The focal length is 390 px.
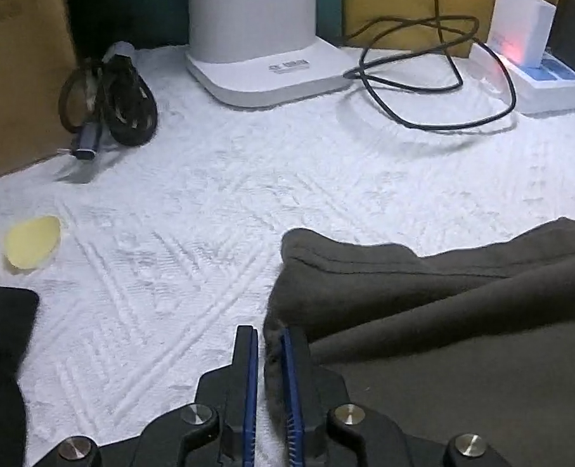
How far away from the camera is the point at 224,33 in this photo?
22.0 centimetres

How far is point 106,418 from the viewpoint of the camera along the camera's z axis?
0.11 m

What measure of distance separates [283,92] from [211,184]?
3.17 inches

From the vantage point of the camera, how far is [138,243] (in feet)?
0.50

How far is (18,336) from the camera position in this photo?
4.64 inches

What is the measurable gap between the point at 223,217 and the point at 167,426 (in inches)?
4.12

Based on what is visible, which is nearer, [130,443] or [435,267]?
[130,443]

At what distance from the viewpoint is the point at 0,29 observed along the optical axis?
124mm

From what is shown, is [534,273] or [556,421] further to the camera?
[534,273]

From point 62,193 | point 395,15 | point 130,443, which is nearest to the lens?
point 130,443

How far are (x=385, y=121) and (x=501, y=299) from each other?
0.13 m

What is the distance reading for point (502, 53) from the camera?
247 mm

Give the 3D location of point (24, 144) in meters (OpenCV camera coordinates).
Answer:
(-0.140, -0.049, 0.171)

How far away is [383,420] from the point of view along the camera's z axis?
0.07m

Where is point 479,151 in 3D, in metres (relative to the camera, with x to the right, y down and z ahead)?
(0.113, -0.048, 0.205)

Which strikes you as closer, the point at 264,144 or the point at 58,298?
the point at 58,298

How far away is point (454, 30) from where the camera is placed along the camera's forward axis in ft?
0.88

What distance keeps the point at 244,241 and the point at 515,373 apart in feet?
0.39

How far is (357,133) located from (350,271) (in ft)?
0.32

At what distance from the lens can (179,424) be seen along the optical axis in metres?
0.07

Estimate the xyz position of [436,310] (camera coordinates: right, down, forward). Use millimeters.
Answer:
(52, 27, 128)

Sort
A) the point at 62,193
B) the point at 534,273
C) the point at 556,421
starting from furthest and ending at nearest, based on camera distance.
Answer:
1. the point at 62,193
2. the point at 534,273
3. the point at 556,421

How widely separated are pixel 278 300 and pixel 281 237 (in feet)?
0.11
